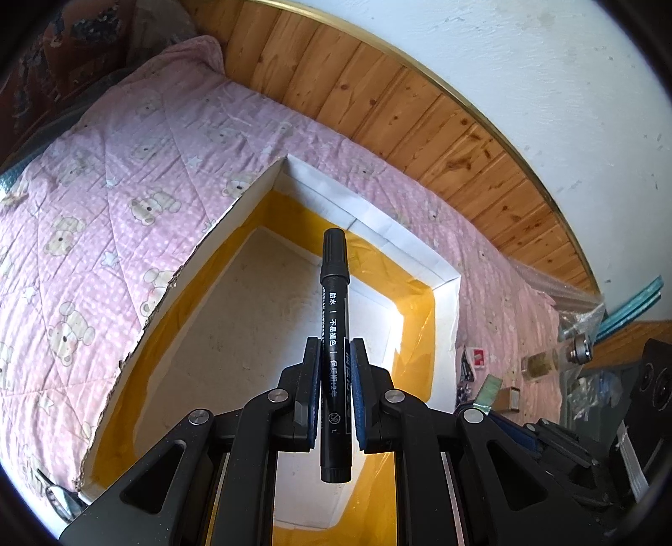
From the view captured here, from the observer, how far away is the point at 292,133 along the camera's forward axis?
1.414 feet

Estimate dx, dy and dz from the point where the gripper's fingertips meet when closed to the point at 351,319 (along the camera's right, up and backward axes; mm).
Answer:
(24, -16, -186)

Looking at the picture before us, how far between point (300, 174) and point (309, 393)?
0.199 m

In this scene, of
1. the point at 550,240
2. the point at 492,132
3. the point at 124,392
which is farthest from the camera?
the point at 550,240

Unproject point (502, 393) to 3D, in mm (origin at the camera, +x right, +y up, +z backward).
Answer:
(301, -204, -355)

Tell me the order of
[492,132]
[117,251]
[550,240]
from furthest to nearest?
[550,240] → [492,132] → [117,251]

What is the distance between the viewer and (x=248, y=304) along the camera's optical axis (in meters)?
0.264

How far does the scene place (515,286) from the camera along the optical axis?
1.975ft

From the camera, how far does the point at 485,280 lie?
522 mm

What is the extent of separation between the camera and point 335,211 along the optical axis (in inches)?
9.77

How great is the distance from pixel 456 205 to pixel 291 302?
49.8 centimetres

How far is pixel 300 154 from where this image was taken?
1.350ft

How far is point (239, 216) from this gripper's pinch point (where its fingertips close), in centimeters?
13.0

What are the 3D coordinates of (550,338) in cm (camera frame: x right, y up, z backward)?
(72.9, -20.0, -62.2)

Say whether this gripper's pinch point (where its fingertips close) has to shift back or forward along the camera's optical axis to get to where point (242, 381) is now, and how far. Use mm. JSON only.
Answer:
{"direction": "forward", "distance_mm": 97}

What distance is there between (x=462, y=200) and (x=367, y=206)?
17.65 inches

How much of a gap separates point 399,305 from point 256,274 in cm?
18.3

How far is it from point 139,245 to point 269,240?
0.520 feet

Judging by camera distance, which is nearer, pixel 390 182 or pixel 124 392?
pixel 124 392

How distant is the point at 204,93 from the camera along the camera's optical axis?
37.7cm

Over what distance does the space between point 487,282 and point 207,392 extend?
1.906ft

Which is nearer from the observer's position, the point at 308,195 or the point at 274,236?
the point at 308,195

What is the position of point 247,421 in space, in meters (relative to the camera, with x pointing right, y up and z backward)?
(-0.025, -0.043, -0.066)

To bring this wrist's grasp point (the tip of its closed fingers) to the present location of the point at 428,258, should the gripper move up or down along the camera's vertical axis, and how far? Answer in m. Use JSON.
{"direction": "up", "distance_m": 0.055}

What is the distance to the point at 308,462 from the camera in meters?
0.216

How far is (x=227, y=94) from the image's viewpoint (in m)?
0.405
